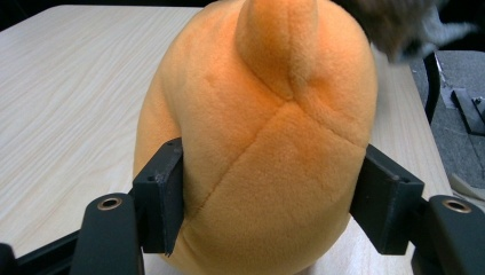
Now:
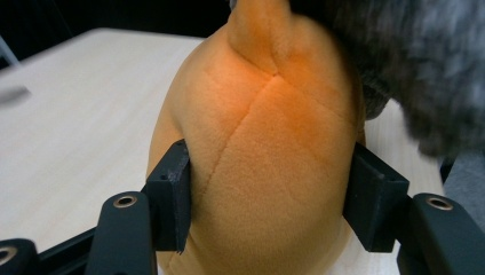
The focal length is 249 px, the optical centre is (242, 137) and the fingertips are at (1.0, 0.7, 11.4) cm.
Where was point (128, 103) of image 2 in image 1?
[97, 76]
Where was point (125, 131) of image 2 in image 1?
[94, 103]
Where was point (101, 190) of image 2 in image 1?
[67, 169]
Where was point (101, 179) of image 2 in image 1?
[67, 157]
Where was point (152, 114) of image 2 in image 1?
[125, 83]
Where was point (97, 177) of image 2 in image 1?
[63, 155]
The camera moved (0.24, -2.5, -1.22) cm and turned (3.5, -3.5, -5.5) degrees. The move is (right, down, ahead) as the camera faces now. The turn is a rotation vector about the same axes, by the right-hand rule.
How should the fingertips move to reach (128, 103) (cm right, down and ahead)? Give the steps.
Match in image 1: (97, 76)
Lens distortion: small
With the camera's turn undone = (97, 76) rotated by (-3.5, 3.5, 5.5) degrees = (124, 81)
Parallax in y = 81 - 103 = -22 px
Pixels from centre = 81 - 137 = -56 px
Depth = (focal length * move down - pixels from centre * move ahead) / parallax = (249 * (-2.5) - (-56) * (-1.22)) / (-22) = (-622.5 - 68.32) / (-22) = -690.82 / (-22) = 31.4 cm
Right of the camera = (x - centre x) * depth / focal length = (128 - 242) * 31.4 / 249 = -14.4 cm
Down from the camera = (y - centre y) * depth / focal length = (103 - 137) * 31.4 / 249 = -4.3 cm
From the fingertips = (right, down, depth) - fingertips = (-14.4, -4.3, 31.4) - (1.0, 0.7, 11.4) = (-15.4, -5.0, 20.0) cm
Would the fingertips close on that exact spot? no
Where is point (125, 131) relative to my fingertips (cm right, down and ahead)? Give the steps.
Match in image 1: (94, 103)
Lens distortion: small
With the camera's turn undone = (94, 103) rotated by (-3.5, 3.5, 5.5) degrees = (118, 107)
Parallax in y = 107 - 131 = -24 px
Pixels from centre = 107 - 137 = -30 px
Depth = (focal length * move down - pixels from centre * move ahead) / parallax = (249 * (-2.5) - (-30) * (-1.22)) / (-24) = (-622.5 - 36.6) / (-24) = -659.1 / (-24) = 27.5 cm
Right of the camera = (x - centre x) * depth / focal length = (125 - 242) * 27.5 / 249 = -12.9 cm
Down from the camera = (y - centre y) * depth / focal length = (131 - 137) * 27.5 / 249 = -0.7 cm
From the fingertips = (right, down, depth) - fingertips = (-12.9, -0.7, 27.5) - (1.0, 0.7, 11.4) = (-13.9, -1.4, 16.1) cm
Would the fingertips close on that exact spot? no
